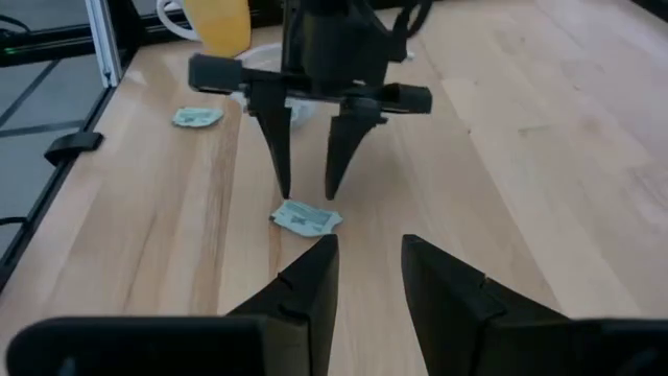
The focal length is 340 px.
[INFO] point <225, 241> camera depth: 282 millimetres
[INFO] closer to viewer point <145, 31> vs point <328, 257>: point <328, 257>
[INFO] point <248, 42> depth value: 483 millimetres
[INFO] distance point <225, 241> to point <145, 31>: 433 millimetres
[INFO] depth reading for point <493, 228>: 263 millimetres
